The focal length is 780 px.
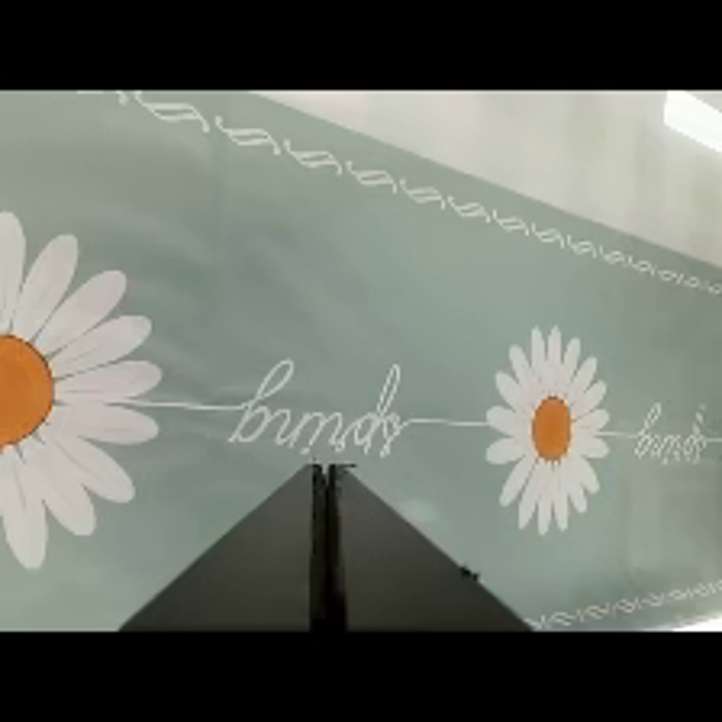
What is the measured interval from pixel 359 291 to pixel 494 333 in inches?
3.97

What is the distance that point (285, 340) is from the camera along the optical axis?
33.8 cm

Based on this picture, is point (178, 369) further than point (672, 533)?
No

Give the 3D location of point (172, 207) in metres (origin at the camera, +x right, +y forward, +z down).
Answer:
(-0.064, 0.303, -0.065)

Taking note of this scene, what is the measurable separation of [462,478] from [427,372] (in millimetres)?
62

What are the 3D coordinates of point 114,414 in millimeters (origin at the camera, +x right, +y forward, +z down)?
(-83, 289, 15)

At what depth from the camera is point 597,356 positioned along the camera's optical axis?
1.617 feet

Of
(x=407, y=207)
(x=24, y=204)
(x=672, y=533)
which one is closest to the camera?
(x=24, y=204)

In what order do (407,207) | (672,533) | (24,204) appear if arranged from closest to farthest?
(24,204) < (407,207) < (672,533)

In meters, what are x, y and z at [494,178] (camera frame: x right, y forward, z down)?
(0.088, 0.429, -0.108)

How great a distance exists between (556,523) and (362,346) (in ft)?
0.610

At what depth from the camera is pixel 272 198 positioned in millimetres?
334

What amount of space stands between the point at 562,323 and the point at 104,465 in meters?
0.294

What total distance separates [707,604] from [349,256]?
1.401 feet

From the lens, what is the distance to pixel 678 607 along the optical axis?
1.842 feet

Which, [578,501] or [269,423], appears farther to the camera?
[578,501]

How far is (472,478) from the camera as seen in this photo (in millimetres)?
416

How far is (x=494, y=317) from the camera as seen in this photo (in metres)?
0.428

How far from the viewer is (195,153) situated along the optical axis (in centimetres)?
31.0

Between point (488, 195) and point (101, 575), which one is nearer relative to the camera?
point (101, 575)

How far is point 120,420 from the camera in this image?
0.951ft

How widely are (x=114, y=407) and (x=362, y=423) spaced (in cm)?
12.3

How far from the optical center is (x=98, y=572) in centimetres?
28.5
